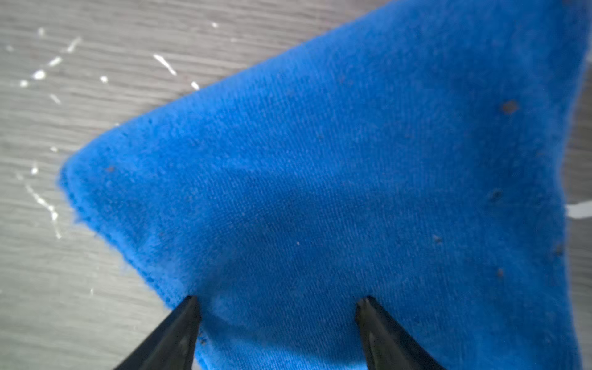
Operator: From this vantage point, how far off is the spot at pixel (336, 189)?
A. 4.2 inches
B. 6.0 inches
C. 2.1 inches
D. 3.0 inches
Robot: D
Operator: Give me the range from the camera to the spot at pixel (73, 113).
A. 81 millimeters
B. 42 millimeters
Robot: A
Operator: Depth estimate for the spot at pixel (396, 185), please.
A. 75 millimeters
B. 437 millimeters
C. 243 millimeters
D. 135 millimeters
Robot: A
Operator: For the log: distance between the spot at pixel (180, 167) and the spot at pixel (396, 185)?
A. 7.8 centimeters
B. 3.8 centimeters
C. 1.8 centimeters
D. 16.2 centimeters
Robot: A
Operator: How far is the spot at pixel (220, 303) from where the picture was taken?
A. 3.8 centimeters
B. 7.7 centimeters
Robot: B
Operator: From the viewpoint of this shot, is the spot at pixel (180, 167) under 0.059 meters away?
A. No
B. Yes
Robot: A
